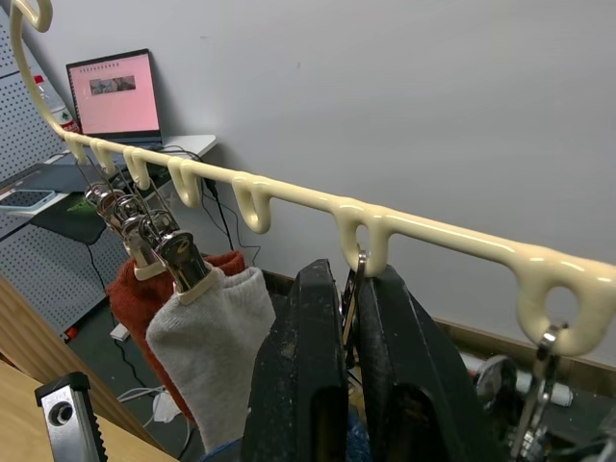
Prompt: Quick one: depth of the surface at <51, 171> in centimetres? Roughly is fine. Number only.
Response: 102

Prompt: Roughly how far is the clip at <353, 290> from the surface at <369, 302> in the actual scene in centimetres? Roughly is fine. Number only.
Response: 1

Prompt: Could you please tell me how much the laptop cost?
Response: Can't tell from the photo.

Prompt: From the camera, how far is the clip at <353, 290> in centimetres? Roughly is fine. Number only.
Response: 9

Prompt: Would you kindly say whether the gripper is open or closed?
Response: Nearly closed.

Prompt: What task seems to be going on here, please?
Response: Apparently handling hanging clips on a rack.

